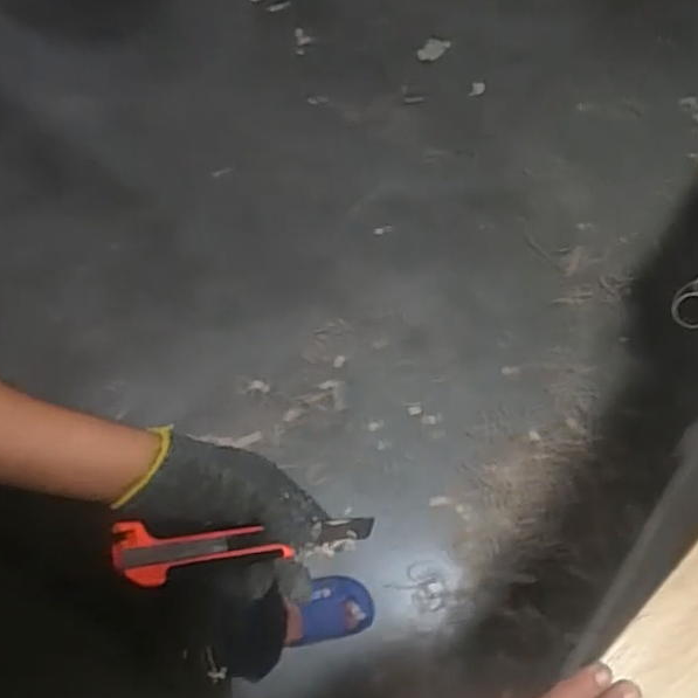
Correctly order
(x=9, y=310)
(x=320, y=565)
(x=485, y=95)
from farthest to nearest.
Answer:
(x=485, y=95)
(x=9, y=310)
(x=320, y=565)

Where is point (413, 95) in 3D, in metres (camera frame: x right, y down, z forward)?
(0.163, -0.604, 1.641)

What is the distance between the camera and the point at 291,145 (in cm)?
158.4

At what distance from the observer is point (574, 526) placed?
120.9 cm

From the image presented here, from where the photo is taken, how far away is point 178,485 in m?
0.467

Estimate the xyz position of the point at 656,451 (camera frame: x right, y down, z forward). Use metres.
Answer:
(0.579, 0.192, 1.238)

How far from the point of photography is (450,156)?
5.275ft

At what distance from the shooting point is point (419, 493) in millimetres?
1296

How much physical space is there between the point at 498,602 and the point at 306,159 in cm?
101.8

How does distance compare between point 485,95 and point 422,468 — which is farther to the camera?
point 485,95

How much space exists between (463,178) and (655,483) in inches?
31.10

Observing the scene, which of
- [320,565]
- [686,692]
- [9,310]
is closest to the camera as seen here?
[686,692]

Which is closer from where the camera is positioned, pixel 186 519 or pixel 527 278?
pixel 186 519

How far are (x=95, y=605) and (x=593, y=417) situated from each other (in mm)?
1060

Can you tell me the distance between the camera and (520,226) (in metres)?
1.493

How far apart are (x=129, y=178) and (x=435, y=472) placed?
88.1cm

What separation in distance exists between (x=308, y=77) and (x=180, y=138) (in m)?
0.330

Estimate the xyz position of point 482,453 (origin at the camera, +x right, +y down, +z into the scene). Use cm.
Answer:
(26.3, 19.9, 131.1)

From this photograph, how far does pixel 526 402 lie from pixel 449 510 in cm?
25.9

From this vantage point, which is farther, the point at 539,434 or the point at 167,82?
the point at 167,82

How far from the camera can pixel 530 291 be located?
1.424 meters

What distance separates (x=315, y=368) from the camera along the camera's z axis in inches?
54.64

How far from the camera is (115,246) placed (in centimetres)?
146.9
